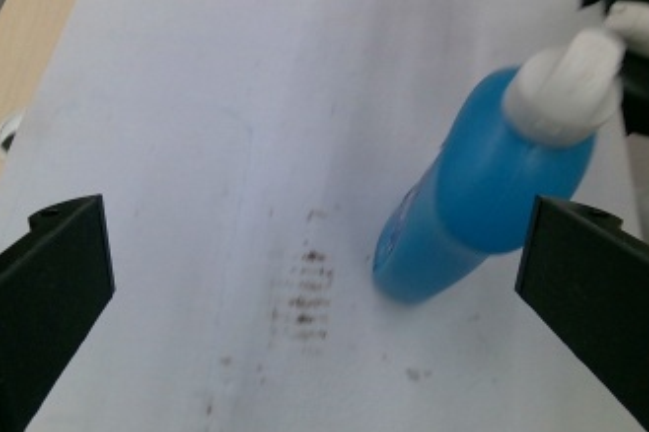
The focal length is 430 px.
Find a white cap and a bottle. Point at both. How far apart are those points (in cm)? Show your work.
White cap: at (563, 99), depth ≈ 13.7 cm
Bottle: at (515, 154), depth ≈ 15.5 cm
Difference in the image plane ≈ 1.7 cm
Depth difference = 15.5 − 13.7 = 1.8 cm
Straight-line distance = √(difference in the image plane² + depth difference²) = √(1.7² + 1.8²) = 2.5 cm
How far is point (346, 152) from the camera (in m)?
0.349
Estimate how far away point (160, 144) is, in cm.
35.7
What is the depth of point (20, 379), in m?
0.065
